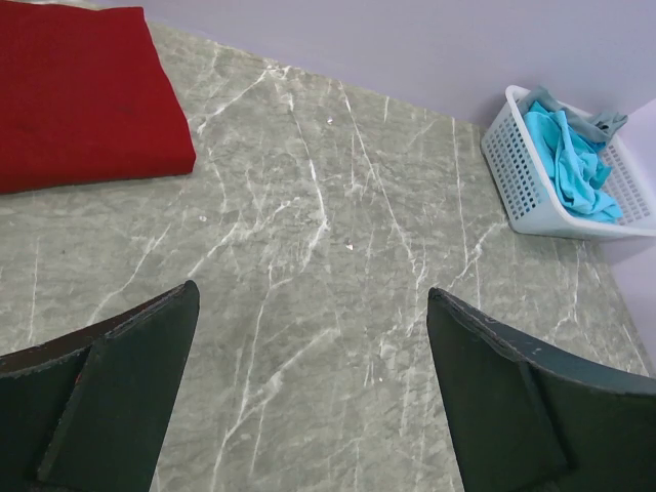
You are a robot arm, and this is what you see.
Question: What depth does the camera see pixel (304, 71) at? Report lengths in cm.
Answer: 59.4 centimetres

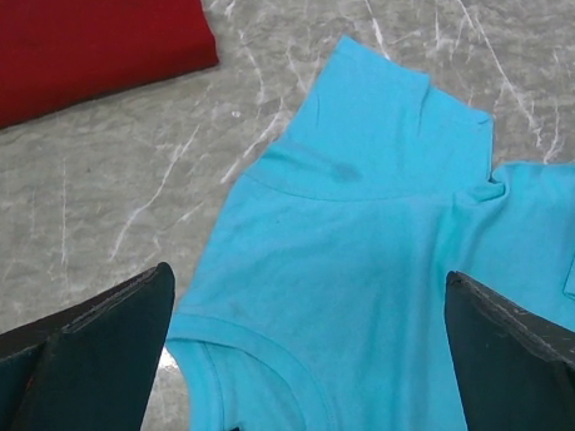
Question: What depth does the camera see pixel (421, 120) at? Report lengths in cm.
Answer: 43.0 centimetres

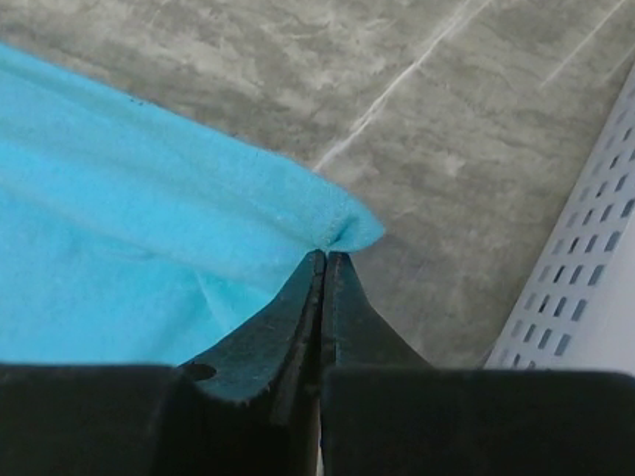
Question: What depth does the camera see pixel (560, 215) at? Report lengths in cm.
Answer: 21.5 centimetres

